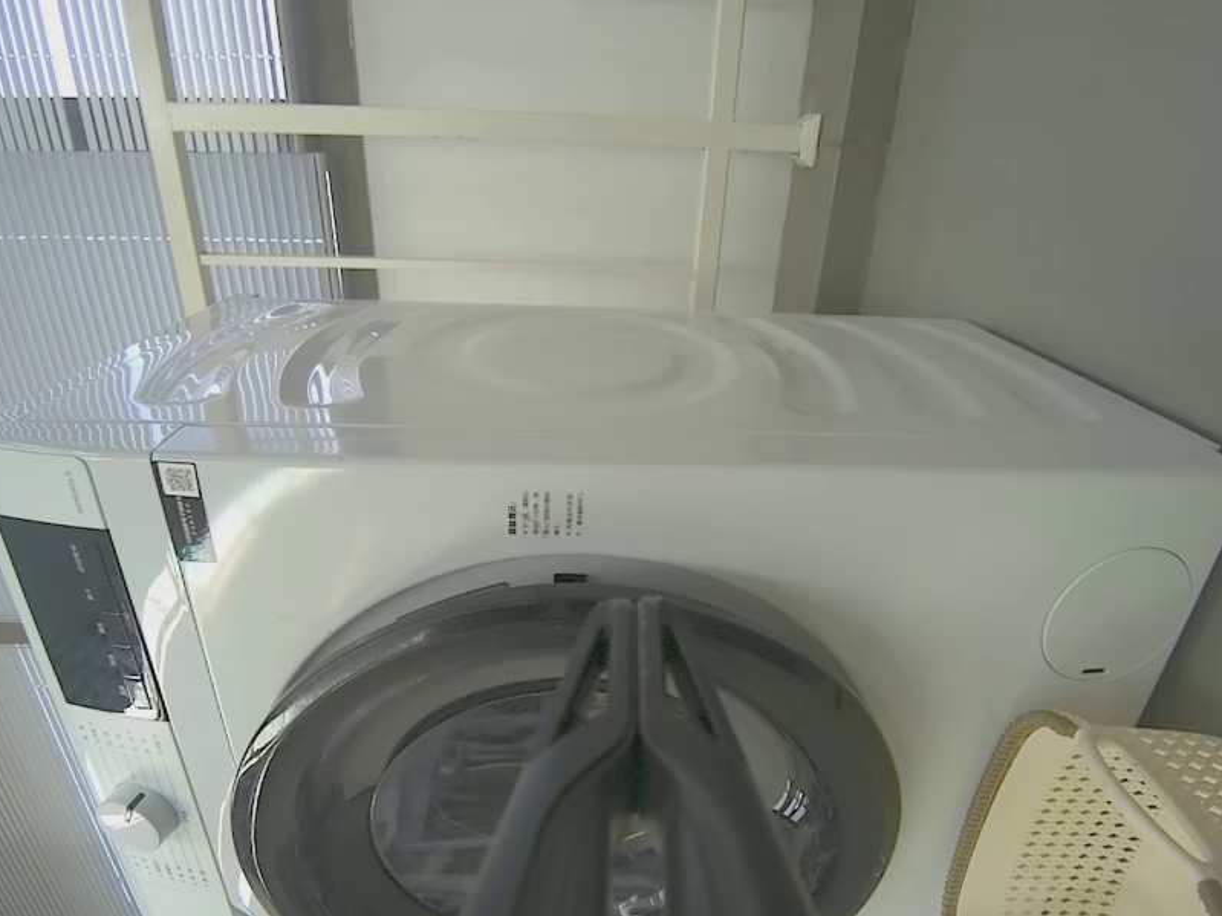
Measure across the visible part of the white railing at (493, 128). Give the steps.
True size: about 86.9 cm
Edges: (147, 132), (818, 126)
Size in pixels = sqrt((818 - 147)^2 + (132 - 126)^2) = 671 px
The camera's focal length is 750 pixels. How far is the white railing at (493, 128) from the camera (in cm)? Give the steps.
Depth = focal length * true size / size in pixels = 750 * 86.9 / 671 = 97.1 cm
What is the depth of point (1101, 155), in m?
0.626
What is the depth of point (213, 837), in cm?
53.3
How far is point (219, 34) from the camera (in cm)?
95.7
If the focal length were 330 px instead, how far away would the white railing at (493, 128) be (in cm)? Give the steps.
Depth = focal length * true size / size in pixels = 330 * 86.9 / 671 = 42.7 cm
